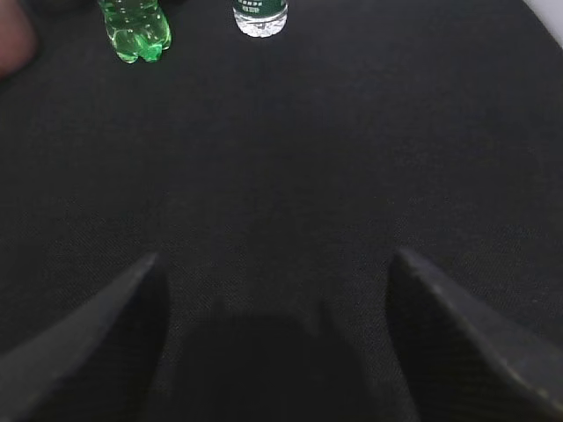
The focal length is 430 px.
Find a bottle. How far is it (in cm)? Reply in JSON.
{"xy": [137, 28], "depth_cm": 38.4}
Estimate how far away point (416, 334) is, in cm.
10.3
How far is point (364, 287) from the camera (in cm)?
27.5
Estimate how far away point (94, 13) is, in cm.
47.5
